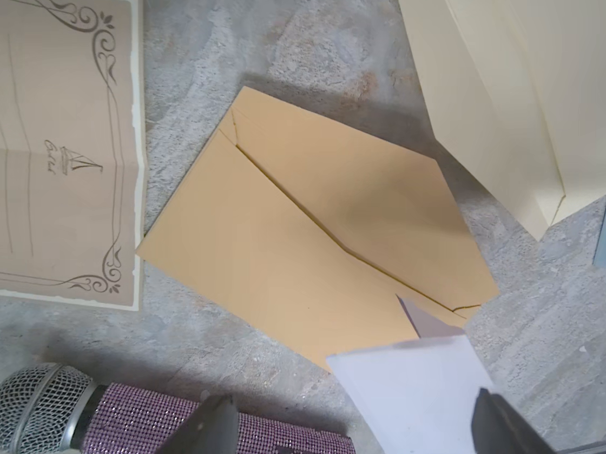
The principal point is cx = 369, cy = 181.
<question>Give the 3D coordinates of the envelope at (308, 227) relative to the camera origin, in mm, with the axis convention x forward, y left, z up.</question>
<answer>[239, 32, -16]</answer>
